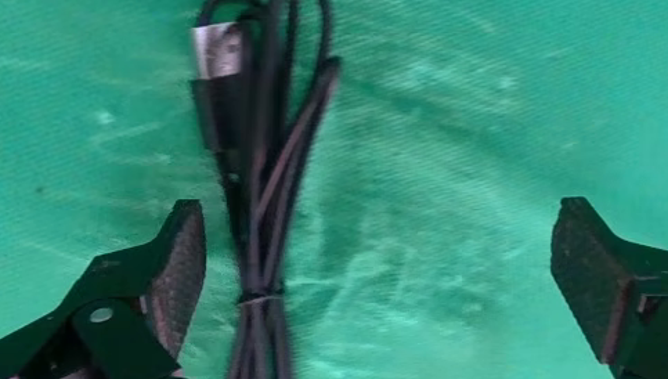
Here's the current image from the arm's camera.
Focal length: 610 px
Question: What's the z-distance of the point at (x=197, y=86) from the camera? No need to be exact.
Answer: Close to 0.16 metres.

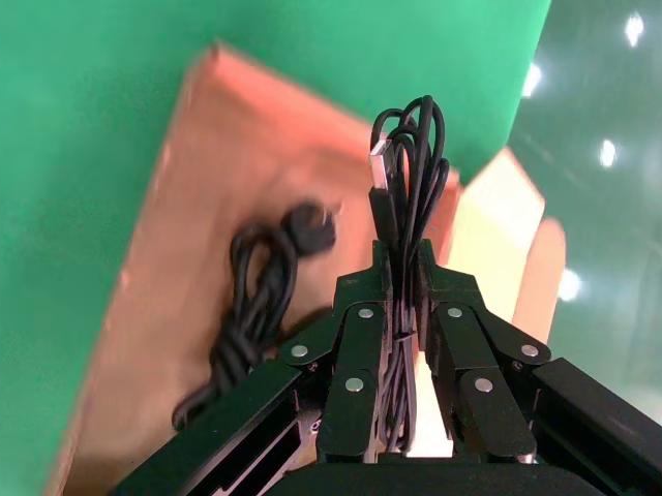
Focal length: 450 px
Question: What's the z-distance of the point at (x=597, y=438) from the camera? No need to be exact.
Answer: Close to 0.08 metres.

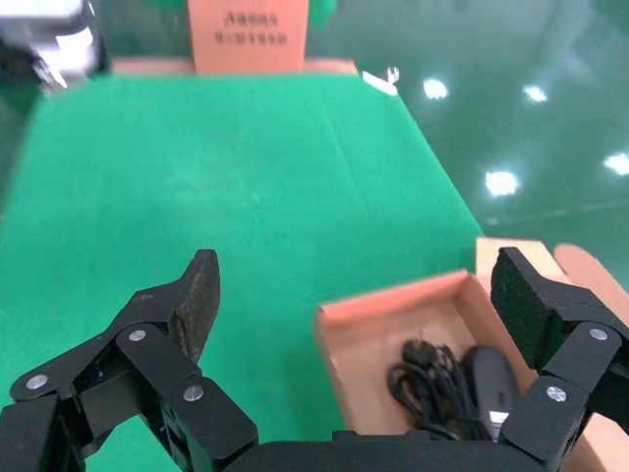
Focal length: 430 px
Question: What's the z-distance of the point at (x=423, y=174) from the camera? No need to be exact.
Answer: Close to 0.64 metres.

